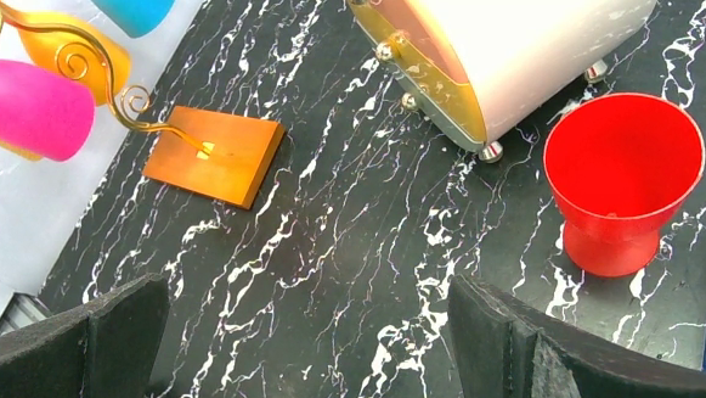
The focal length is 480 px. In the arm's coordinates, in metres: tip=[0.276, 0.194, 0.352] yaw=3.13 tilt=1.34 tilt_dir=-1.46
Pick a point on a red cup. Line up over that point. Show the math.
Red cup: at (625, 156)
Going straight down, the gripper lands at: (494, 387)
Offset right in the picture ≈ 0.129 m
Offset up in the picture ≈ 0.137 m
Picture right, in the arm's axes = (cos(yaw), sin(yaw)) = (cos(3.13), sin(3.13)) = (-1.000, 0.012)
Picture up, in the arm's axes = (-sin(yaw), cos(yaw)) = (-0.012, -1.000)
Move = offset right * picture right + offset up * picture up = 0.129 * (-1.000, 0.012) + 0.137 * (-0.012, -1.000) = (-0.131, -0.135) m
Target = tip + move = (0.276, 0.194) + (-0.131, -0.135) = (0.145, 0.059) m
Length of the move = sqrt((-0.131)^2 + (-0.135)^2) = 0.188 m
Lined up before moving (within 0.02 m)? 0.188 >= 0.02, so no
